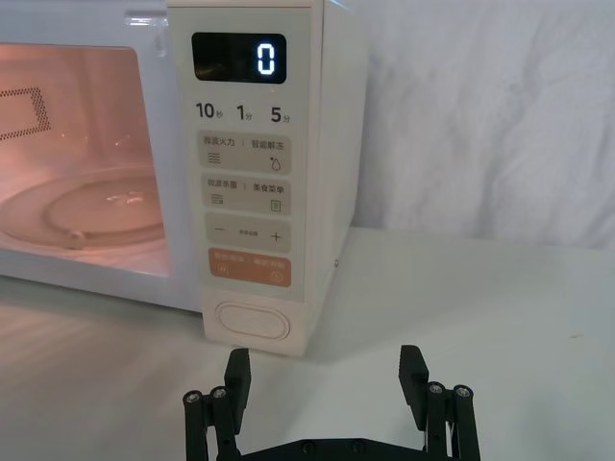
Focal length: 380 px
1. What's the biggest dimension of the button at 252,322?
0.057 m.
